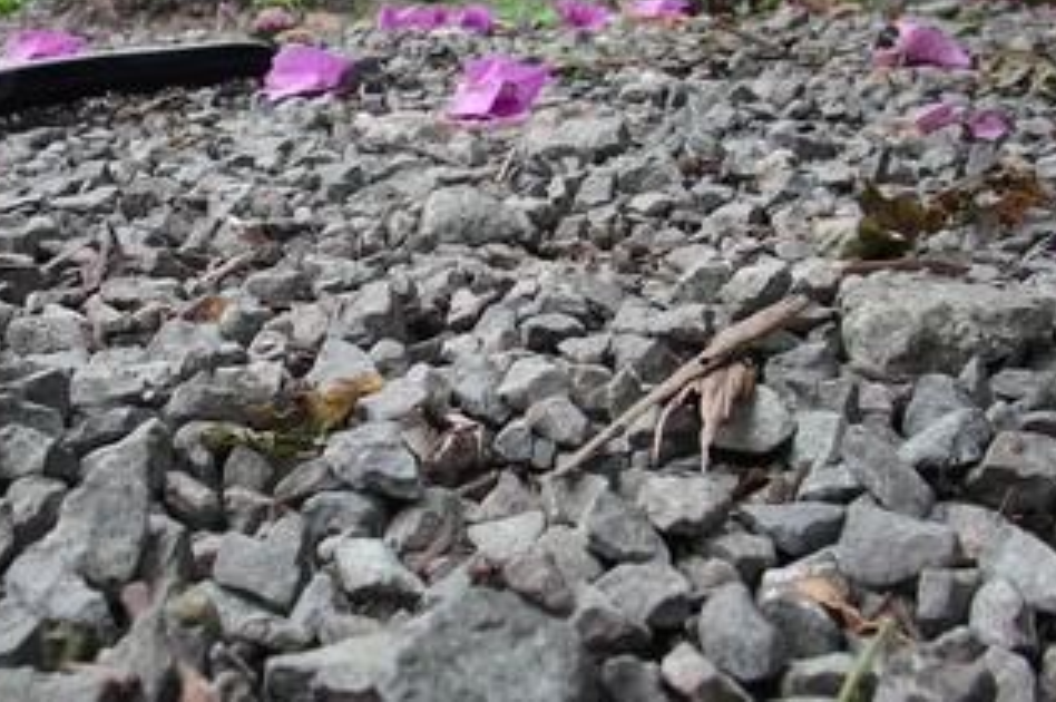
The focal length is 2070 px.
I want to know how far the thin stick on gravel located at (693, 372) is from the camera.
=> Around 42.0 cm.
